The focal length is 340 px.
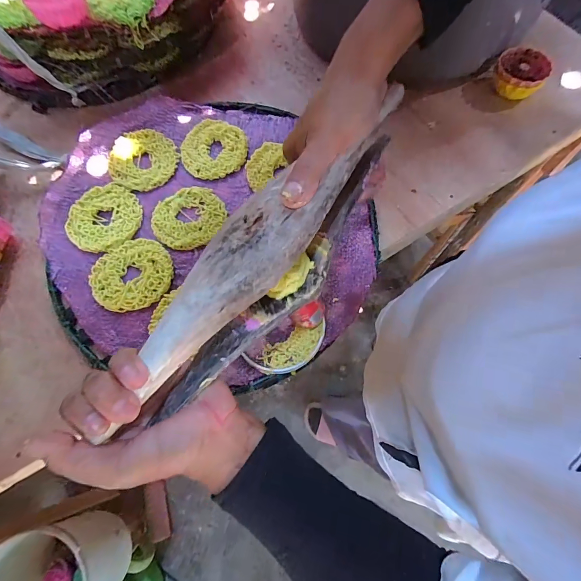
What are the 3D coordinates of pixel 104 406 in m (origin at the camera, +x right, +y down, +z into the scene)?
(-0.106, 0.066, 0.194)

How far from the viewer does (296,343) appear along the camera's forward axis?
1.049ft

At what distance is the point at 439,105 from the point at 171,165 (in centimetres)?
35.5

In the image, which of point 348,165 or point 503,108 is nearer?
point 348,165

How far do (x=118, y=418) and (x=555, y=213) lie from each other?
29.6 centimetres

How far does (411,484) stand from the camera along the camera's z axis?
0.414 meters

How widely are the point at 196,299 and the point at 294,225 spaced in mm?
78

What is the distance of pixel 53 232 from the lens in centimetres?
36.7

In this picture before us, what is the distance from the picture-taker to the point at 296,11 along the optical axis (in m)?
0.505

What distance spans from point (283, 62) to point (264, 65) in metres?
0.028

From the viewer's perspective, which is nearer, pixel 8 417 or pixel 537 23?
pixel 8 417

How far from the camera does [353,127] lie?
23.1 centimetres

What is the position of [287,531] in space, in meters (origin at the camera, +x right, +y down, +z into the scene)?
(-0.002, 0.172, 0.242)

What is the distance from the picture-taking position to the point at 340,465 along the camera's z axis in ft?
3.672

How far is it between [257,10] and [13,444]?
0.636 meters

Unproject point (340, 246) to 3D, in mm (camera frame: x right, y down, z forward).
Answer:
(54, -48, 365)

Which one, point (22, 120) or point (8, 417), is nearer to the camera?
point (8, 417)

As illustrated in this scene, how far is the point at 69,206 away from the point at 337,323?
0.321 meters

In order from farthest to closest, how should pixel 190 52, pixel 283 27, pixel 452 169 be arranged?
pixel 283 27, pixel 190 52, pixel 452 169

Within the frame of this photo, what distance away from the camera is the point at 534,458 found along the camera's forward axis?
0.186m

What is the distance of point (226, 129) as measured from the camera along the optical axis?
1.330 ft

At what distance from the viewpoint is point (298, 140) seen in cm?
25.7

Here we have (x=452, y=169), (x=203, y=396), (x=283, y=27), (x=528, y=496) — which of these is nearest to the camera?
(x=528, y=496)
